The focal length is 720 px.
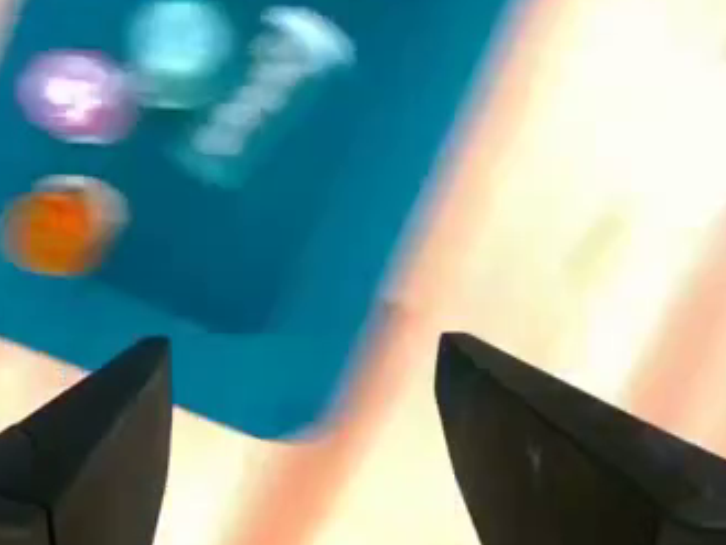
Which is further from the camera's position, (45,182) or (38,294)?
(45,182)

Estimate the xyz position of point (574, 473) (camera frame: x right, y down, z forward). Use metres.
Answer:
(0.020, 0.019, 0.073)

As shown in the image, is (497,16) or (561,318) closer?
(497,16)

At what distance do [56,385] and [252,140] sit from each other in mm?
117

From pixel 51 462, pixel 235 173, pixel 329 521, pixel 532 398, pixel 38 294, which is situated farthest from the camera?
pixel 329 521

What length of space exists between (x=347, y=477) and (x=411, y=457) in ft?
0.090

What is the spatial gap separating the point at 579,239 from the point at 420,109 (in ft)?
0.286

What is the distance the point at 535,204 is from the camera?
299mm

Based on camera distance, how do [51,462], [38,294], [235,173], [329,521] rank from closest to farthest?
[51,462], [38,294], [235,173], [329,521]

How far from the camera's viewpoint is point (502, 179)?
29.3 cm

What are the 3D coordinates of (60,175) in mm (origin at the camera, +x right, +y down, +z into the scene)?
(-107, -34, 240)

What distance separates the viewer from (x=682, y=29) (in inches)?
12.06

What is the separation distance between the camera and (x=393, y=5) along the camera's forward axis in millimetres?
266

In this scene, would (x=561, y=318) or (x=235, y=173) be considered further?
(x=561, y=318)

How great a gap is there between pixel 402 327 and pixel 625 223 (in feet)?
0.336

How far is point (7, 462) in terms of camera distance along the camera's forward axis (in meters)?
0.063

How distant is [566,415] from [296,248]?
19.6 centimetres

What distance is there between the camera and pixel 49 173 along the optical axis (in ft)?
0.783

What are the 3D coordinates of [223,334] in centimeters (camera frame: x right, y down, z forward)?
(-5.2, 2.3, 26.4)

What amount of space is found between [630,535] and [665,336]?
0.280 metres

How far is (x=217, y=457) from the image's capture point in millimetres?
276

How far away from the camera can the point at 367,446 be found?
11.57 inches

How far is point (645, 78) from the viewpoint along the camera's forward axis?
30.5 centimetres
